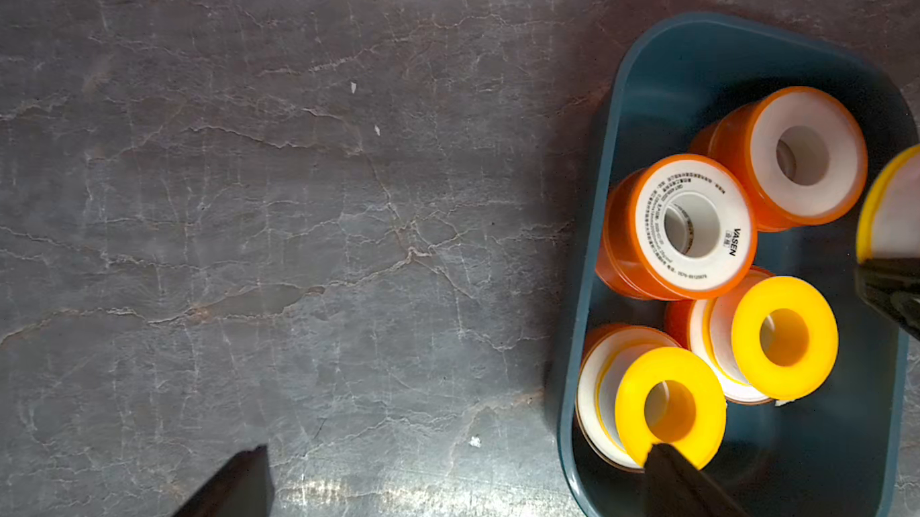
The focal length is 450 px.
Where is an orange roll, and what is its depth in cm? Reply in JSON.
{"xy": [788, 142], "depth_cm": 25.4}
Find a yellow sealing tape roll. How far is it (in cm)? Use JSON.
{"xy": [689, 424], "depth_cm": 22.5}
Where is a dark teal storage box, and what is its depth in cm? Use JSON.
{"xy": [805, 463], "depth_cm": 24.9}
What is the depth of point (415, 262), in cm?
27.1
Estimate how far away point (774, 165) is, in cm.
24.0
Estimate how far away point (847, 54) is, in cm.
23.4
